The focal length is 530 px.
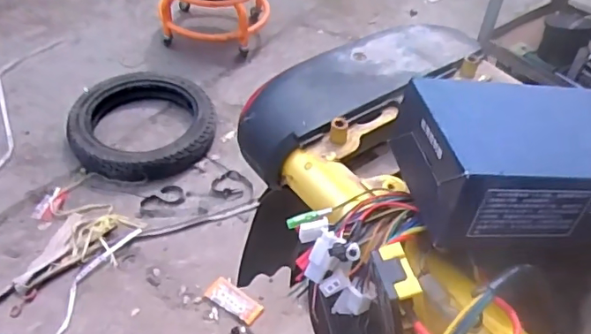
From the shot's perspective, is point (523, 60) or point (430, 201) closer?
point (430, 201)

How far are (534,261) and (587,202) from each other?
0.067 metres

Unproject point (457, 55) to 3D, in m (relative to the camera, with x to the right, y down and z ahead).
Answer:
(0.158, -0.109, 0.516)

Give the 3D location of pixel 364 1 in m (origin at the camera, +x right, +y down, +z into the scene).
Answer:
(0.229, -0.547, 1.755)

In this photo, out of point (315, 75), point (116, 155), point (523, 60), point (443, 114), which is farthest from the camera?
point (523, 60)

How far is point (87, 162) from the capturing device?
119.4 cm

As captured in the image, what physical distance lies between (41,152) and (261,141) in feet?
3.227

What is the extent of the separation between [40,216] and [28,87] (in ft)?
1.437

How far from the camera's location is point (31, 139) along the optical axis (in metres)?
1.283

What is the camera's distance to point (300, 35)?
1600 millimetres

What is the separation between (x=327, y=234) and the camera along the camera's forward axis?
1.242 feet

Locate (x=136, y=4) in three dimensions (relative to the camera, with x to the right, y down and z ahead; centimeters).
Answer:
(-49.3, -50.1, 165.7)

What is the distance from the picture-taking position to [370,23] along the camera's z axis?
1676mm

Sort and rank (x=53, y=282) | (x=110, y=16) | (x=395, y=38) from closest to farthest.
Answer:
(x=395, y=38) < (x=53, y=282) < (x=110, y=16)

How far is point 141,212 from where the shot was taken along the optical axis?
1160mm

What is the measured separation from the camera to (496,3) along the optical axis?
1.276 m

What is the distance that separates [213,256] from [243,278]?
0.275 m

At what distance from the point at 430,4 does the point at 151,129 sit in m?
1.011

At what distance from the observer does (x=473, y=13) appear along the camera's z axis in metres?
1.737

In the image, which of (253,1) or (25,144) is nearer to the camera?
(25,144)

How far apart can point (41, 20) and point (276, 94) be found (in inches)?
54.97

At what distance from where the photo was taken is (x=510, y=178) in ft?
0.980

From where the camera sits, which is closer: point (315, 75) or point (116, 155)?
point (315, 75)
